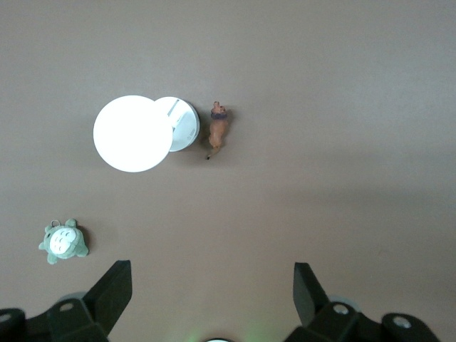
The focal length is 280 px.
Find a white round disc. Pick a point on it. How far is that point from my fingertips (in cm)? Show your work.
Where the fingertips would meet: at (212, 278), depth: about 16.4 cm
White round disc: at (132, 132), depth: about 41.5 cm
Forward = object depth - fingertip depth = 41.5 - 16.4 = 25.1 cm
Right of the fingertips: about -13.7 cm
Down from the fingertips: about -12.5 cm
Distance = sqrt(forward^2 + right^2 + down^2) = sqrt(25.1^2 + (-13.7)^2 + (-12.5)^2) = 31.2 cm
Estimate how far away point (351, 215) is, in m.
0.64
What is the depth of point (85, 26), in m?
0.60
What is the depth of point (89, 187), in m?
0.67
